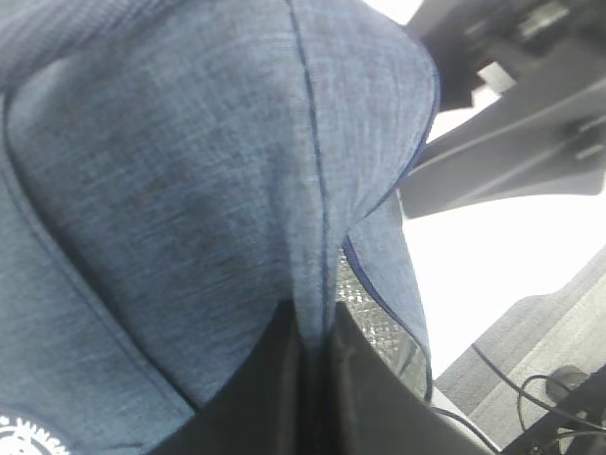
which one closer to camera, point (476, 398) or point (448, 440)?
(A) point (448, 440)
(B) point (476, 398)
(A)
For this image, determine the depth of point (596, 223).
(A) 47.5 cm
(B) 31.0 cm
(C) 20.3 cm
(A)
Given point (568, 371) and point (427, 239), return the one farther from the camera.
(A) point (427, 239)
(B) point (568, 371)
(B)
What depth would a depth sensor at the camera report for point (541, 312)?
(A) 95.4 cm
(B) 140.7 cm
(B)
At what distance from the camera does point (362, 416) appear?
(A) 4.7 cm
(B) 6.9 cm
(B)
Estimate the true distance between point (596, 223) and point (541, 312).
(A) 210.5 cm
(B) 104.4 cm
(B)
